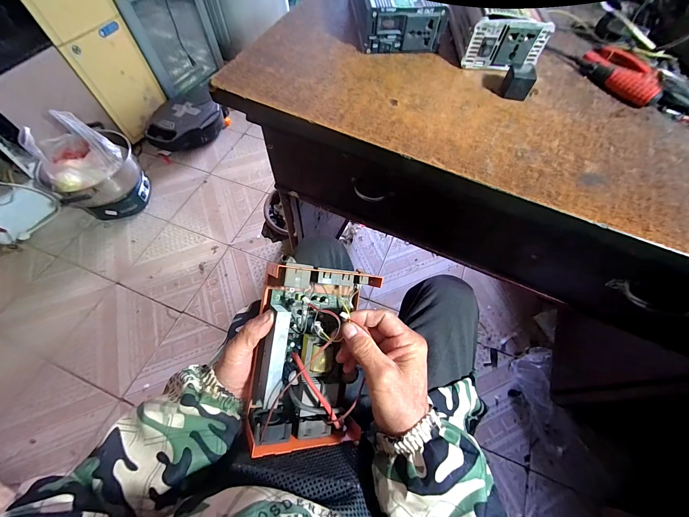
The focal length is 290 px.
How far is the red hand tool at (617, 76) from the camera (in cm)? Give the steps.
Opposite edges: (586, 52), (659, 98)
Physical size across the view ≈ 10.8 cm
Size in pixels = √((659 − 586)² + (98 − 52)²) = 86 px
Distance = focal length × physical size / size in pixels = 290 × 10.8 / 86 = 36.4 cm
